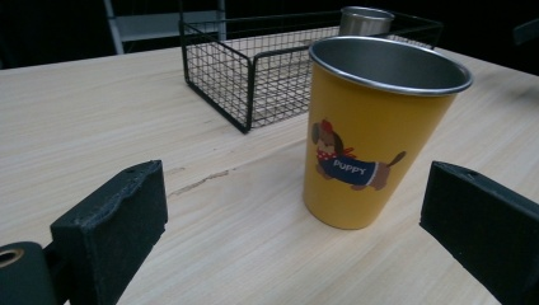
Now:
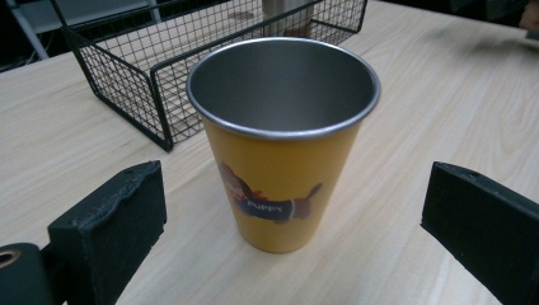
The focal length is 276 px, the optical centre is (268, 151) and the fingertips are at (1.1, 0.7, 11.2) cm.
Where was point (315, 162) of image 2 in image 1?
[406, 126]
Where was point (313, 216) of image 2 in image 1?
[385, 192]
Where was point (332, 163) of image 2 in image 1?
[419, 132]
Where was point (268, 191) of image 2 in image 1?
[359, 149]
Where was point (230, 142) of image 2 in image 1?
[338, 95]
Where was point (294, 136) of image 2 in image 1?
[395, 88]
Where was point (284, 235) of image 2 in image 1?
[350, 209]
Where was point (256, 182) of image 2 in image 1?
[351, 138]
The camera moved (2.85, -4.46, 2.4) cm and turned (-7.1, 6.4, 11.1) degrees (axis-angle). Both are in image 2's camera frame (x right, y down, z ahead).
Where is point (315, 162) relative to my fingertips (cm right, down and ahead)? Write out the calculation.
In image 1: (406, 126)
Lens distortion: small
Without the rotation = (406, 126) rotated by (7.1, -6.4, -11.1) degrees = (362, 70)
Parallax in y = 70 - 162 = -92 px
Pixels from centre = 70 - 151 = -81 px
Depth = (focal length × move down - pixels from centre × move ahead) / parallax = (276 × (-4.46) - (-81) × 2.4) / (-92) = (-1230.96 - (-194.4)) / (-92) = -1036.56 / (-92) = 11.3 cm
Right of the camera = (x - centre x) × depth / focal length = (315 - 268) × 11.3 / 276 = 1.9 cm
Down from the camera = (y - centre y) × depth / focal length = (162 - 151) × 11.3 / 276 = 0.5 cm
From the fingertips = (right, down, depth) - fingertips = (1.9, 0.5, 11.3) - (1.1, 0.7, 11.2) = (0.8, -0.2, 0.1) cm
Between the fingers? yes
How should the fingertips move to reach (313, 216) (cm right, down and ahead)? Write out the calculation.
In image 1: (385, 192)
Lens distortion: small
Without the rotation = (385, 192) rotated by (7.1, -6.4, -11.1) degrees = (352, 137)
Parallax in y = 137 - 216 = -79 px
Pixels from centre = 137 - 151 = -14 px
Depth = (focal length × move down - pixels from centre × move ahead) / parallax = (276 × (-4.46) - (-14) × 2.4) / (-79) = (-1230.96 - (-33.6)) / (-79) = -1197.36 / (-79) = 15.2 cm
Right of the camera = (x - centre x) × depth / focal length = (313 - 268) × 15.2 / 276 = 2.5 cm
Down from the camera = (y - centre y) × depth / focal length = (216 - 151) × 15.2 / 276 = 3.6 cm
From the fingertips = (right, down, depth) - fingertips = (2.5, 3.6, 15.2) - (1.1, 0.7, 11.2) = (1.4, 2.9, 4.0) cm
Between the fingers? no
